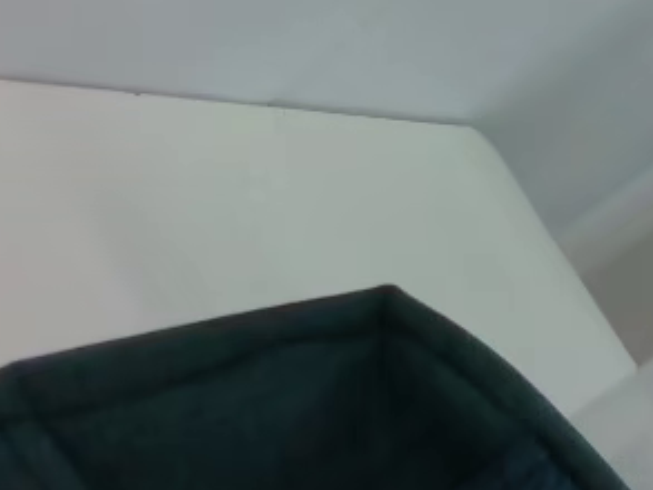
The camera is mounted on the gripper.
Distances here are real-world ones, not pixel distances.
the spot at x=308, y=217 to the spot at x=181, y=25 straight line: 0.13 m
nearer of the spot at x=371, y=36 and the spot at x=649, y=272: the spot at x=371, y=36
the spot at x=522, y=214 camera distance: 0.90 m
